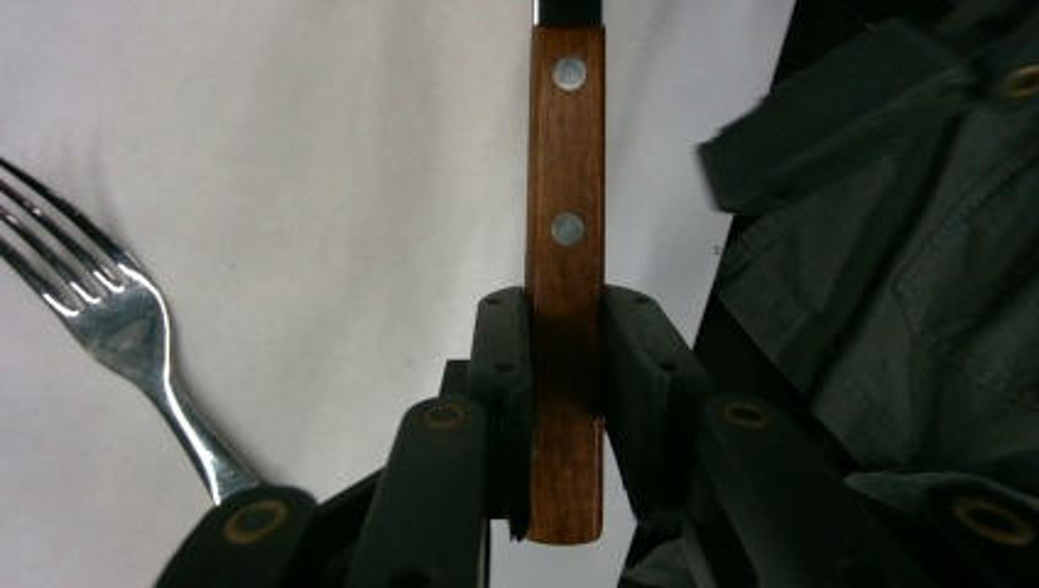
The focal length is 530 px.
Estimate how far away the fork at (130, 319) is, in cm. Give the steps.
True span ≈ 2.4 cm
Edge pixels: (91, 353), (160, 294)
Apparent span = √((160 - 91)² + (353 - 294)²) = 91 px
Distance = focal length × true span / apparent span = 530 × 2.4 / 91 = 14.0 cm
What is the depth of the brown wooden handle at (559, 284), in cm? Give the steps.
True span ≈ 1.2 cm
Edge pixels: (528, 284), (601, 285)
Apparent span = √((601 - 528)² + (285 - 284)²) = 73 px
Distance = focal length × true span / apparent span = 530 × 1.2 / 73 = 8.7 cm
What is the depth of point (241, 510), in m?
0.056
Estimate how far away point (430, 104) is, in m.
0.159
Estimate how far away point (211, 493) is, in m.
0.151
